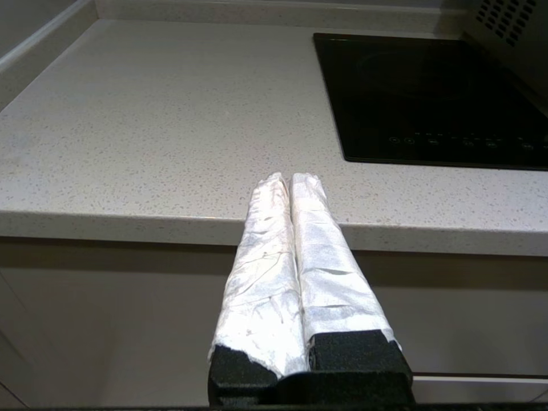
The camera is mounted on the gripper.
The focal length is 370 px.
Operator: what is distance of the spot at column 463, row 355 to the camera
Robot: 0.636 m.
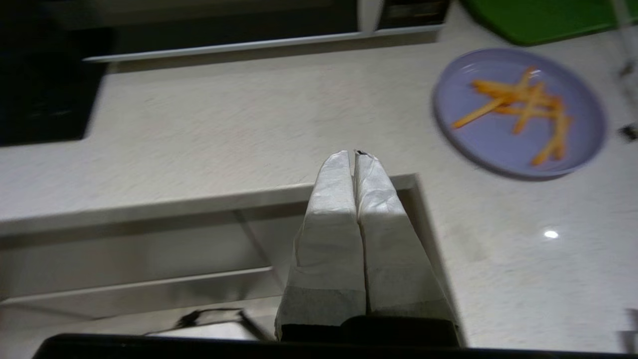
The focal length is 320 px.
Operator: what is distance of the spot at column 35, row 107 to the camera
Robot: 0.435 m.
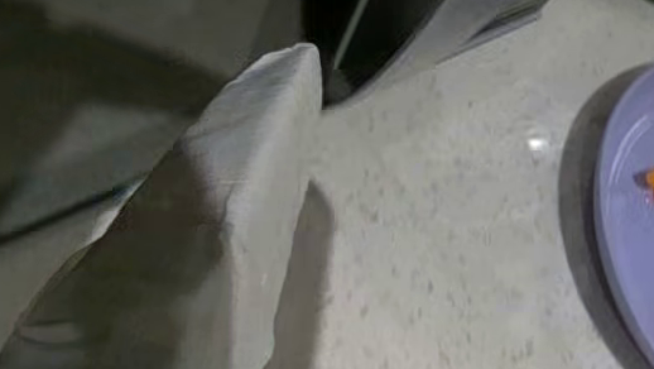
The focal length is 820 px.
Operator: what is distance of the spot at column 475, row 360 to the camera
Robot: 0.305 m.
